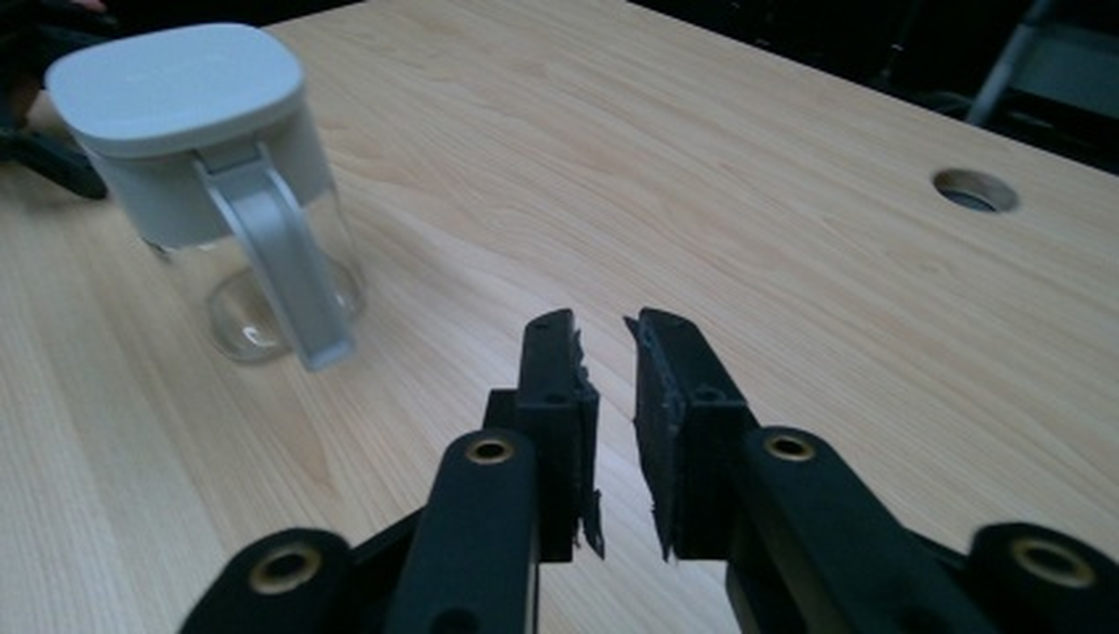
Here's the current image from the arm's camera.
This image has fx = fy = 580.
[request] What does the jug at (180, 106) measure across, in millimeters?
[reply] 73 mm.
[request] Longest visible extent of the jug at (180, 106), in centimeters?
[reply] 13.7 cm.
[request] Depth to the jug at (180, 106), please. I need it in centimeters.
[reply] 17.9 cm.
